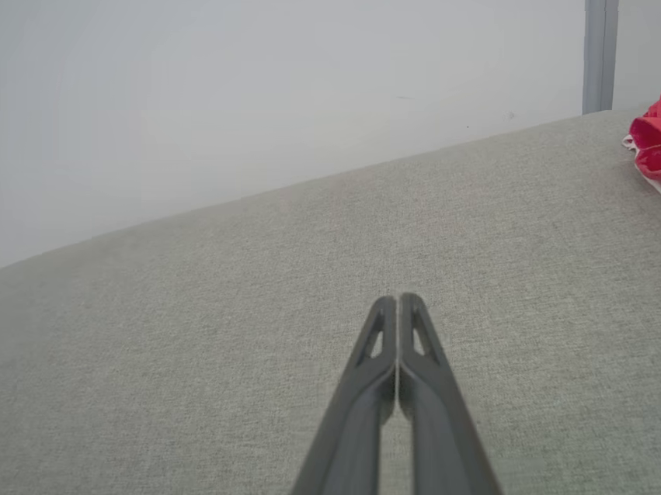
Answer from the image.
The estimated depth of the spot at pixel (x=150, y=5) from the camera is 0.529 m.
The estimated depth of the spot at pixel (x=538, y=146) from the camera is 0.336 m.
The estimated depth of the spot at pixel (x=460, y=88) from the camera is 0.539 m.
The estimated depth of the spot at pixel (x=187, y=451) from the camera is 0.217 m.
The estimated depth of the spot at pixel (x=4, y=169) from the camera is 0.694 m.
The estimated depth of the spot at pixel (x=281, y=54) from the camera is 0.545 m.
